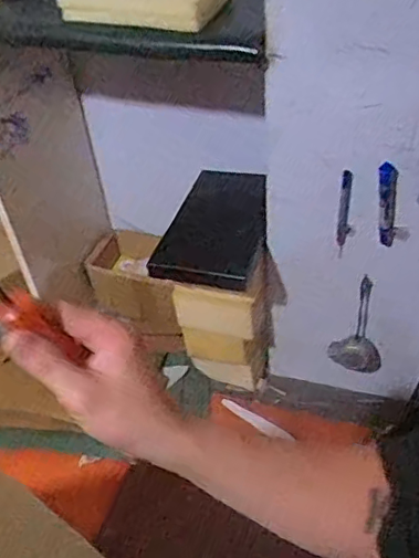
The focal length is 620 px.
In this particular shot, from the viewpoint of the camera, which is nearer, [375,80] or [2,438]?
[375,80]

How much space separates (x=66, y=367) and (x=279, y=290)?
2.119 ft

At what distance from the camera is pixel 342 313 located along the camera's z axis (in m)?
1.024

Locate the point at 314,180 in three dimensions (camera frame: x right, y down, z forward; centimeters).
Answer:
(14.9, -13.8, 89.1)

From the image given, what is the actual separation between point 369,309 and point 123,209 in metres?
0.589

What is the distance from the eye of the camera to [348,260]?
958mm

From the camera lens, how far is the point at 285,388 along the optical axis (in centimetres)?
114.3

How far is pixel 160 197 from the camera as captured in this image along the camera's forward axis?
130.6cm

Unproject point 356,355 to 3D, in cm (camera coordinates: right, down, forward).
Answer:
(25.5, 13.3, 106.3)

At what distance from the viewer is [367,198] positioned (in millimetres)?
877

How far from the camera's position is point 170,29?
0.826 meters

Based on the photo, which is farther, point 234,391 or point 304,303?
point 234,391

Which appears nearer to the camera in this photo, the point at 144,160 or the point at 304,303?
the point at 304,303

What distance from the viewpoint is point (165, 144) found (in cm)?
120.0

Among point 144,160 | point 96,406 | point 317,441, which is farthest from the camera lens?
point 144,160

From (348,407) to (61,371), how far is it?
808 mm

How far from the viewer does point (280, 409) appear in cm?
113.9

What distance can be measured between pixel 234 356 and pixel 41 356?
748 mm

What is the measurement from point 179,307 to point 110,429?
26.85 inches

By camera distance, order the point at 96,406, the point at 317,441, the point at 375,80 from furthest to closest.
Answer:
the point at 317,441
the point at 375,80
the point at 96,406

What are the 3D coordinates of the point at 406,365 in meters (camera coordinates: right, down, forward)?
(0.339, 0.149, 1.052)

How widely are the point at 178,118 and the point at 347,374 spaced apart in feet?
1.799

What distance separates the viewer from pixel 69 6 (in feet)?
2.801
